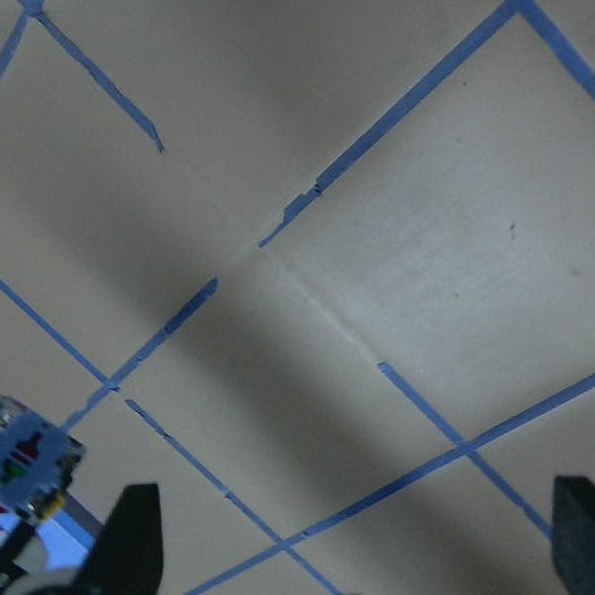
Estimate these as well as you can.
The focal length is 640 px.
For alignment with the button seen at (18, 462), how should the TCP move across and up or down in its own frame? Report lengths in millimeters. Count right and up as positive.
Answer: -118, -22
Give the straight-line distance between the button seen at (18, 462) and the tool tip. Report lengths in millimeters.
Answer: 141
